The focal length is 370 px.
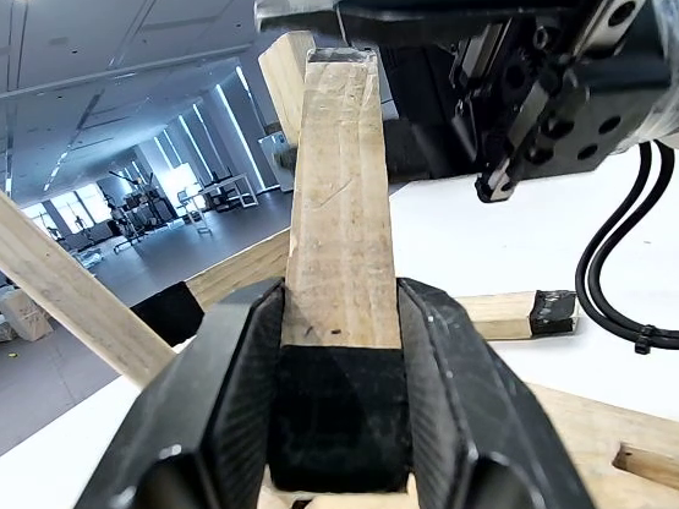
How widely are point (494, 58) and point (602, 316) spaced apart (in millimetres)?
131

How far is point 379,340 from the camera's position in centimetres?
8.4

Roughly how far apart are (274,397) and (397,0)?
10.6 cm

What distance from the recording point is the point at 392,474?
80 millimetres

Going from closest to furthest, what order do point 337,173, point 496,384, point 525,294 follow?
point 496,384 < point 337,173 < point 525,294

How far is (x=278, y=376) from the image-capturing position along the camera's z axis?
80 millimetres

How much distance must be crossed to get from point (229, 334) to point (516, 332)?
0.247 m

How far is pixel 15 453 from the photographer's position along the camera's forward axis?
1.361 feet

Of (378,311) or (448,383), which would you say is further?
(378,311)

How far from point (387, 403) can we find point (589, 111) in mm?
111

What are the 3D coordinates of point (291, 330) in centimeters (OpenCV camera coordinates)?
(-1.1, 1.8, 8.8)

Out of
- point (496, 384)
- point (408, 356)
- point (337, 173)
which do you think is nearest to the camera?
point (496, 384)

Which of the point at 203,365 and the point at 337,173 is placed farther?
the point at 337,173

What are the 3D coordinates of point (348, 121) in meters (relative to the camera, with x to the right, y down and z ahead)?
(0.003, -0.044, 0.125)

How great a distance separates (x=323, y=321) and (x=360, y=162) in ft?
0.183

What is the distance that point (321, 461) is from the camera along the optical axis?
9.2cm

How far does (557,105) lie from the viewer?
4.59 inches

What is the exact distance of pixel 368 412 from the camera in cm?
7.5

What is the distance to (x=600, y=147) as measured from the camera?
0.431ft

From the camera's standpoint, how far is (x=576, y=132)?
0.124m

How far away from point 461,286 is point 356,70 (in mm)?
260

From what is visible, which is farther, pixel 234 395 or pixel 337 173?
pixel 337 173

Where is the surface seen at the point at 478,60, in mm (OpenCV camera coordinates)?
(51, -71, 138)
